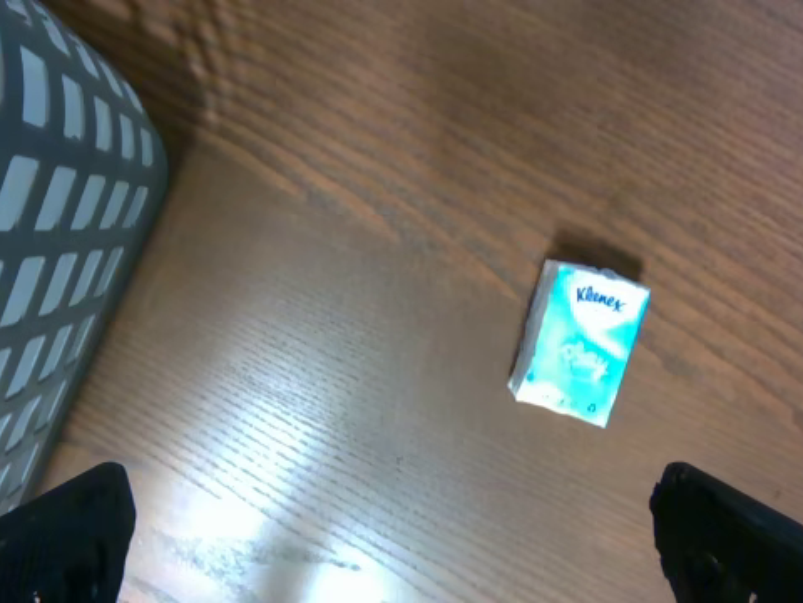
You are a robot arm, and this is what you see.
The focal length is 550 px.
claw tip to the teal Kleenex tissue pack distance (m)	0.207
tip-to-grey basket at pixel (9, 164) offset (m)	left 0.108, up 0.040, forward 0.084
